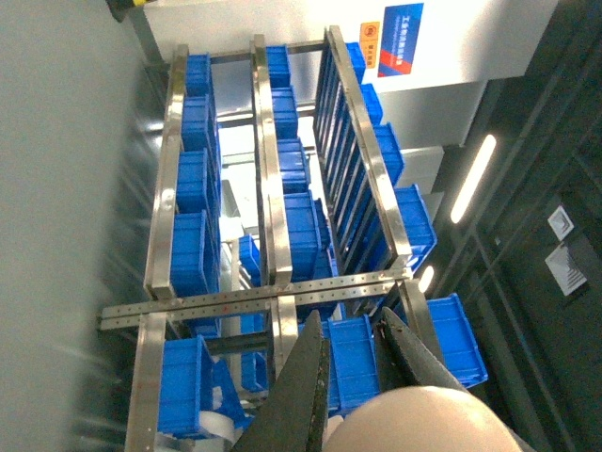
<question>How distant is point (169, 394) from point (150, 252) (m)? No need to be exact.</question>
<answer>0.6 m</answer>
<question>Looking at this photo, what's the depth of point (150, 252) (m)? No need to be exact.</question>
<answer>1.7 m</answer>
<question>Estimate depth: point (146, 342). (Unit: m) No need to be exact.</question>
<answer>1.5 m</answer>
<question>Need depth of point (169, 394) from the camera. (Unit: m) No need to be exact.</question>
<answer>1.5 m</answer>
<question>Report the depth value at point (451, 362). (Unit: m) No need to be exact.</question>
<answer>1.5 m</answer>
